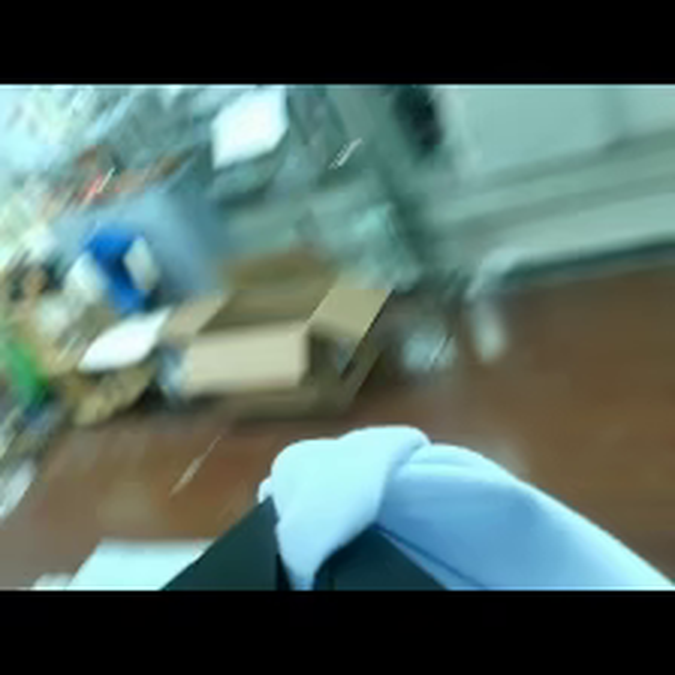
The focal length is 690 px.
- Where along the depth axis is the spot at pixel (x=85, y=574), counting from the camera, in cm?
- 103.7 cm
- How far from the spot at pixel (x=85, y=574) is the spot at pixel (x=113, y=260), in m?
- 1.227 m
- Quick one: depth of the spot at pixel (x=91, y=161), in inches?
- 89.9 in
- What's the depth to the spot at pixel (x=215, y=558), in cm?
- 14.2 cm
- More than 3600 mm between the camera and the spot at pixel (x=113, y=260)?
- nope
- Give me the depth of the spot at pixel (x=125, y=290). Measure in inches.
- 83.3 in
